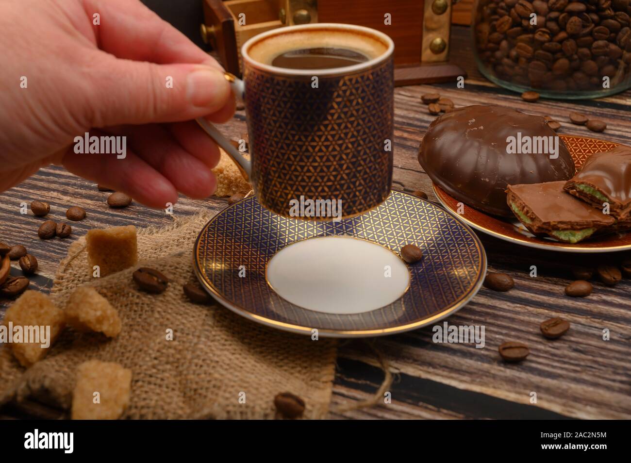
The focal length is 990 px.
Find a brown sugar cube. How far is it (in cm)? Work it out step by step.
Location: (105, 388)
Endpoints: (78, 419), (120, 366)
Size in the image = √((120 - 78)² + (419 - 366)²) = 68 px
Real size ≈ 2.4 cm
Distance from the camera = focal length × real size / size in the image = 990 × 2.4 / 68 = 34.9 cm
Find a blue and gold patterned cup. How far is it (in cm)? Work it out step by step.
Location: (317, 120)
Endpoints: (315, 23), (317, 218)
Size in the image = √((317 - 315)² + (218 - 23)²) = 195 px
Real size ≈ 7.1 cm
Distance from the camera = focal length × real size / size in the image = 990 × 7.1 / 195 = 36.0 cm
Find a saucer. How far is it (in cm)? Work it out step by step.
Location: (340, 267)
Endpoints: (195, 267), (486, 269)
Size in the image = √((486 - 195)² + (269 - 267)²) = 291 px
Real size ≈ 11.8 cm
Distance from the camera = focal length × real size / size in the image = 990 × 11.8 / 291 = 40.1 cm
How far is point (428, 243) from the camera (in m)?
0.42
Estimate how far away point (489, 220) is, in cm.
43.3
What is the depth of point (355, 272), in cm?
40.6
